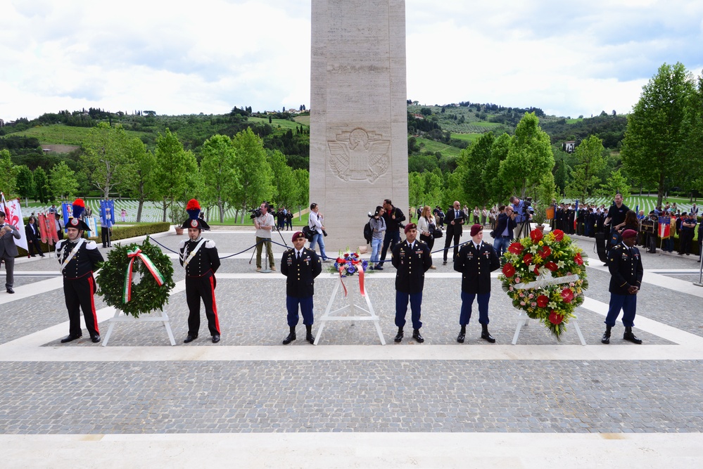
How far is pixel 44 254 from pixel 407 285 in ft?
57.9

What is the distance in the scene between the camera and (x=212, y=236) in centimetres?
2506

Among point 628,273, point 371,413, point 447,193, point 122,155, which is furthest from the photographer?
point 447,193

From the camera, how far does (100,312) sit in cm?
943

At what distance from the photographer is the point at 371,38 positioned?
16.8 metres

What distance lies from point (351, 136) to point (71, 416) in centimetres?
1352

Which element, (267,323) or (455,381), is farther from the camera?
(267,323)

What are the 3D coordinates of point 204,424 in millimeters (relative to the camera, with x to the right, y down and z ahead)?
(-1541, 1990, 4715)

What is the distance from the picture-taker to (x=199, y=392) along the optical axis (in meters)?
5.48

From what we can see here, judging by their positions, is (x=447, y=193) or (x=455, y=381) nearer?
(x=455, y=381)

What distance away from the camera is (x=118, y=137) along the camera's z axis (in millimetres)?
49844

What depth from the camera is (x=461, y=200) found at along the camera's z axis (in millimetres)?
52906

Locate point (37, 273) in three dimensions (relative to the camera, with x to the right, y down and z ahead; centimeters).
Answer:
(-989, 122, 1418)

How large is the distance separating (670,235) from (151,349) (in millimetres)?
18992

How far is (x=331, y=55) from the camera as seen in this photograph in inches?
663

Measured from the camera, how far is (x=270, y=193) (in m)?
48.8

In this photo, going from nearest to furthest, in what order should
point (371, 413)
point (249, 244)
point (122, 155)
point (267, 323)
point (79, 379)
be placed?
point (371, 413)
point (79, 379)
point (267, 323)
point (249, 244)
point (122, 155)

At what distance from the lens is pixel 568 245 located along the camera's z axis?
7141 mm

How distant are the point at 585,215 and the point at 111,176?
47.3 metres

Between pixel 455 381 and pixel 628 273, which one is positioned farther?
pixel 628 273

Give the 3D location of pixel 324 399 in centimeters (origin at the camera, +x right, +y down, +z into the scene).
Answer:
(-32, 193, 525)

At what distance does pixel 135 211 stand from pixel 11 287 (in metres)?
61.1

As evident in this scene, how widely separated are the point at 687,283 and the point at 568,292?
767 cm
